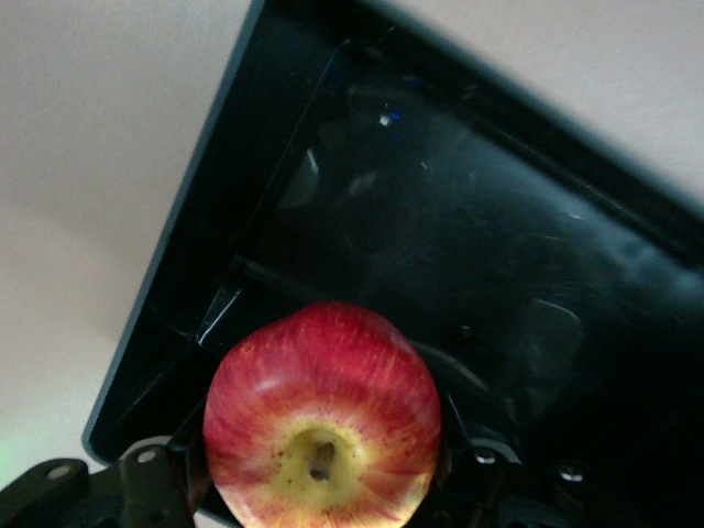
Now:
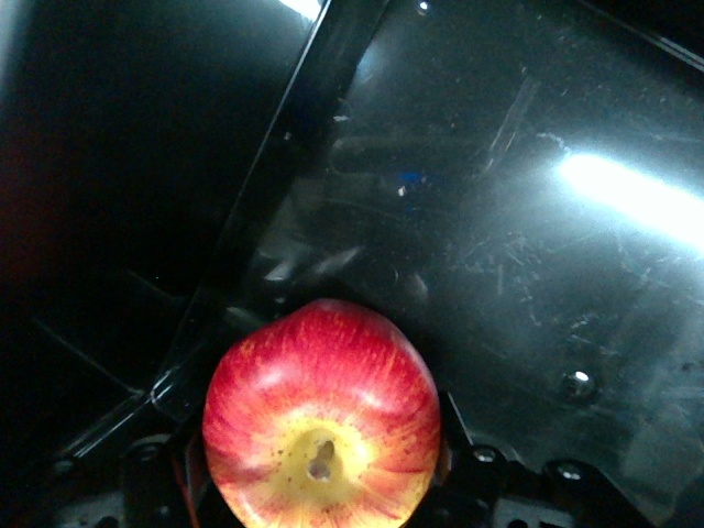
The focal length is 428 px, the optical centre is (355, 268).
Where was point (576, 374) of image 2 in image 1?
[463, 326]
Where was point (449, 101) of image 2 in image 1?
[386, 163]
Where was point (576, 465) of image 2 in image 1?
on the gripper
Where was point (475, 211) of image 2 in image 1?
[402, 229]
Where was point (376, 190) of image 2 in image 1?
[342, 215]
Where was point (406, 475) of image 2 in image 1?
moved
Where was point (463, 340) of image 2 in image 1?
[395, 305]
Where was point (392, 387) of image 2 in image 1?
moved
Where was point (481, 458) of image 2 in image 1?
on the gripper
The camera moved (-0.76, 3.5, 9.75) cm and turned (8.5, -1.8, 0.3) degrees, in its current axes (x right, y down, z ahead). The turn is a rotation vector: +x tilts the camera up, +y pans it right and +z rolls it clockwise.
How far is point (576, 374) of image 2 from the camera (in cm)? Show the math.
Same point in image 1: (463, 326)
Lens distortion: small
Without the rotation = (463, 326) rotated by (-8.5, 1.8, -0.3) degrees = (482, 393)
Parallax in x = 482 - 576 = -94 px
Pixels from centre = 482 - 355 = 127 px
Depth = (focal length × move right - pixels from centre × move ahead) / parallax = (428 × (-0.76) - 127 × 9.75) / (-94) = (-325.28 - 1238.25) / (-94) = -1563.53 / (-94) = 16.6 cm
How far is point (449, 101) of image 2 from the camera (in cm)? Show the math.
Same point in image 1: (386, 163)
Lens distortion: small
Without the rotation = (386, 163) rotated by (-8.5, 1.8, -0.3) degrees = (398, 228)
Parallax in y = 228 - 101 = 127 px
Pixels from centre = 228 - 268 = -40 px
Depth = (focal length × move down - pixels from centre × move ahead) / parallax = (428 × 3.5 - (-40) × 9.75) / 127 = (1498 - (-390)) / 127 = 1888 / 127 = 14.9 cm
